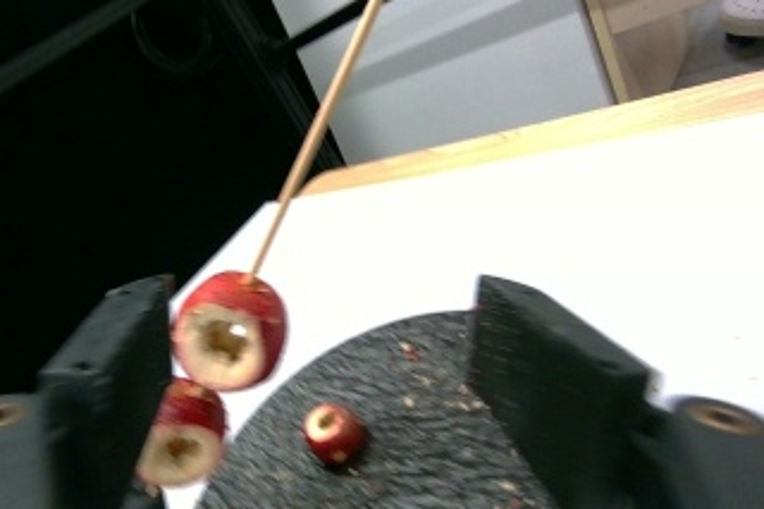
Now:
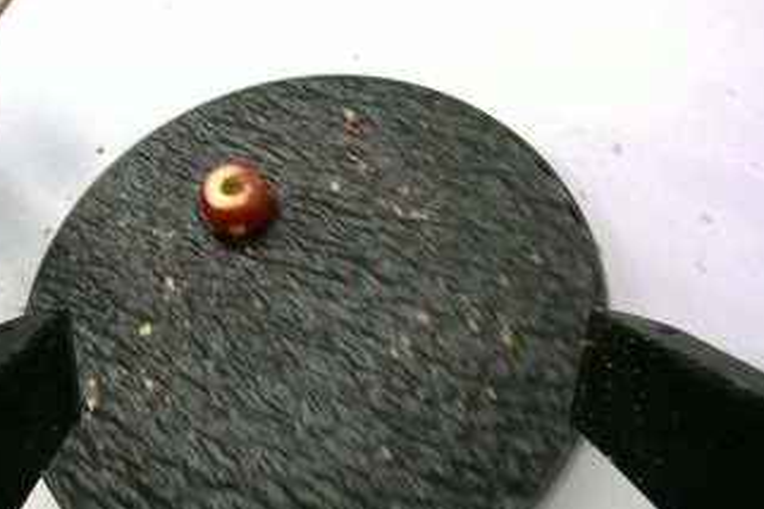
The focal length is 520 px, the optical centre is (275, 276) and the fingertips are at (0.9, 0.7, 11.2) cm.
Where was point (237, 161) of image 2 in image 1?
[329, 404]
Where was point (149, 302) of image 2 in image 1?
out of view
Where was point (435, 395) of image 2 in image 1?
out of view
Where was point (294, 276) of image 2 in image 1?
[393, 482]
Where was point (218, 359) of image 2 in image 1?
out of view
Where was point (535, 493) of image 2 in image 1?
out of view
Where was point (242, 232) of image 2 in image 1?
[344, 458]
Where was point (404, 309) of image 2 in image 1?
[491, 484]
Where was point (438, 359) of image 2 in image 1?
out of view
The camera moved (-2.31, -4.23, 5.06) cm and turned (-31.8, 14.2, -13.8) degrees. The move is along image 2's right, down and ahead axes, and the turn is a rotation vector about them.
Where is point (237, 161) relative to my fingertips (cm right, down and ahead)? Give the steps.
Match in image 1: (329, 404)
Lens distortion: small
Without the rotation = (329, 404) rotated by (31.8, -14.2, 13.8) degrees = (200, 102)
Parallax in y = 102 - 161 = -59 px
Pixels from centre = 102 - 276 = -174 px
Depth = (focal length * move down - pixels from centre * move ahead) / parallax = (520 * (-4.23) - (-174) * 5.06) / (-59) = (-2199.6 - (-880.44)) / (-59) = -1319.16 / (-59) = 22.4 cm
Right of the camera = (x - centre x) * depth / focal length = (237 - 275) * 22.4 / 520 = -1.6 cm
Down from the camera = (y - centre y) * depth / focal length = (161 - 276) * 22.4 / 520 = -5.0 cm
Offset = (right, down, depth) - fingertips = (-1.6, -5.0, 22.4) - (0.9, 0.7, 11.2) = (-2.5, -5.7, 11.2) cm
If I closed now, would that point be between the fingertips? no
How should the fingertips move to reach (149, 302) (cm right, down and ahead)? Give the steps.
Match in image 1: out of view, so can't triangulate
Estimated depth ≈ 21.1 cm
Right of the camera = (x - centre x) * depth / focal length = (149 - 275) * 21.1 / 520 = -5.1 cm
Down from the camera = (y - centre y) * depth / focal length = (302 - 276) * 21.1 / 520 = 1.1 cm
Offset = (right, down, depth) - fingertips = (-5.1, 1.1, 21.1) - (0.9, 0.7, 11.2) = (-6.0, 0.4, 9.9) cm
If I closed now, would that point be between the fingertips? no
